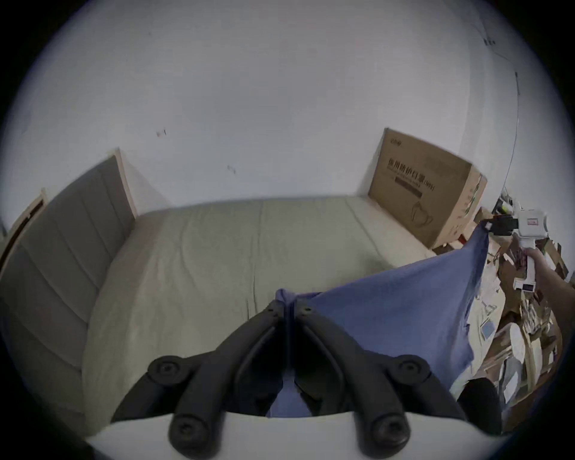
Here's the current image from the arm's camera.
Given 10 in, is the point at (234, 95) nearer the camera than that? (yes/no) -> no
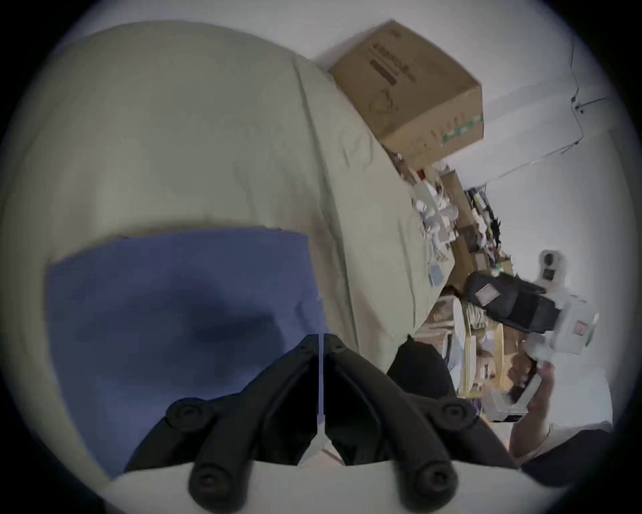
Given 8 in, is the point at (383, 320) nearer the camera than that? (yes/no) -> no
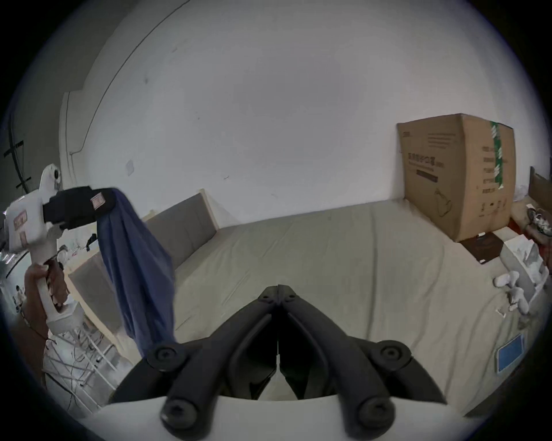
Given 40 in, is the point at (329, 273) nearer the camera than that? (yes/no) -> yes
